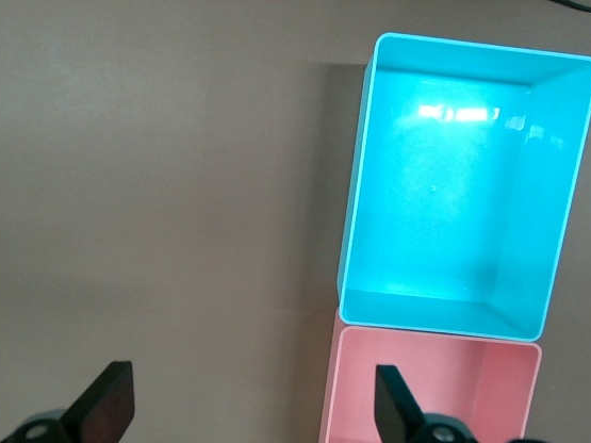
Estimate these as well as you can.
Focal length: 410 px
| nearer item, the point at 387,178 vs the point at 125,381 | The point at 125,381 |
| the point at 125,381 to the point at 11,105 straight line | 0.53 m |
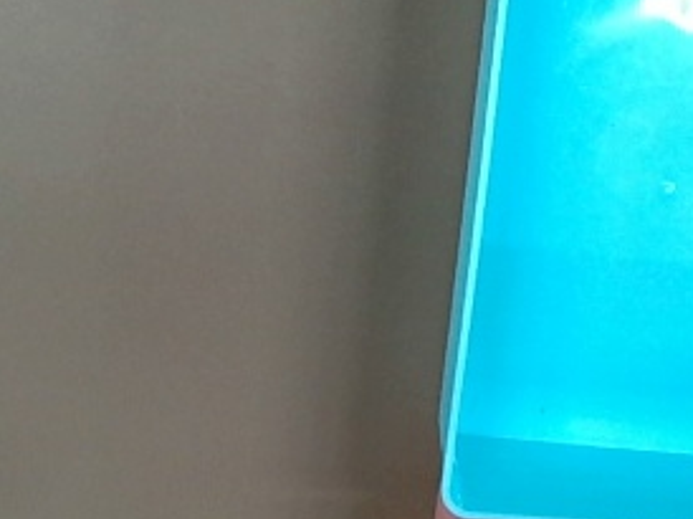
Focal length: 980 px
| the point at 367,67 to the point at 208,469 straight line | 0.25 m |
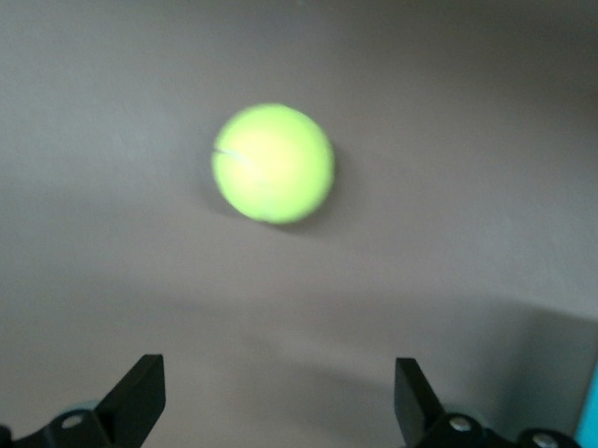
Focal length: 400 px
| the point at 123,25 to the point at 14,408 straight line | 0.26 m |
